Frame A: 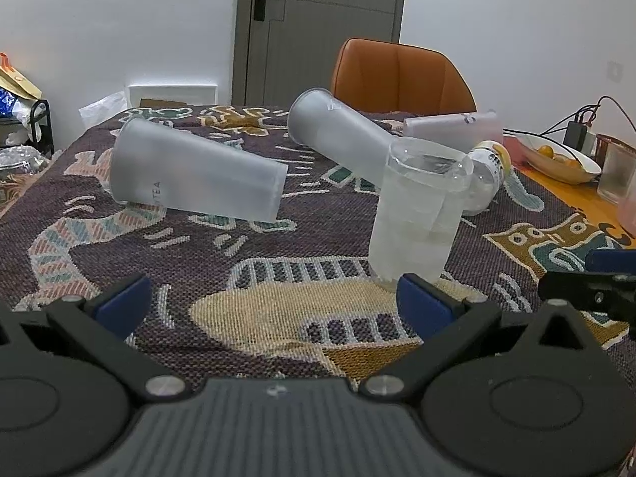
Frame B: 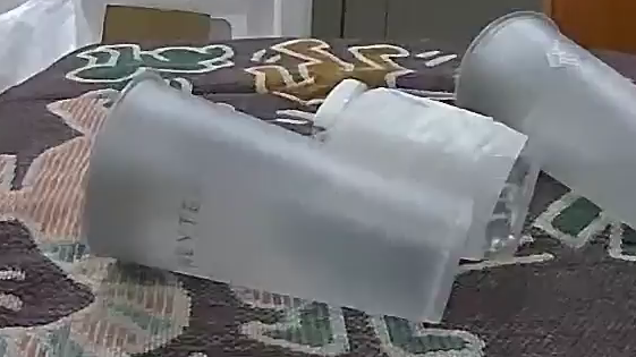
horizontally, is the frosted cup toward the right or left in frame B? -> left
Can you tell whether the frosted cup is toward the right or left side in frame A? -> left
